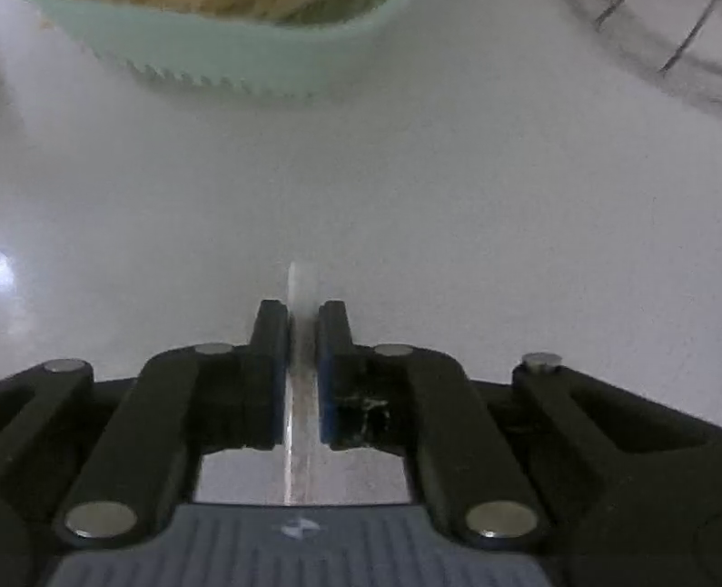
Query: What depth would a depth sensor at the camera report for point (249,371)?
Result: roughly 10.7 centimetres
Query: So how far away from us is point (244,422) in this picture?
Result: roughly 10.2 centimetres
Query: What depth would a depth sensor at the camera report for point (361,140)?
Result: roughly 23.1 centimetres
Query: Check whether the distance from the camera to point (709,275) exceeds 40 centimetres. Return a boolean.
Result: false
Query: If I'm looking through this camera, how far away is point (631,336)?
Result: roughly 21.3 centimetres
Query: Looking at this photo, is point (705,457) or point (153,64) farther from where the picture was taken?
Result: point (153,64)
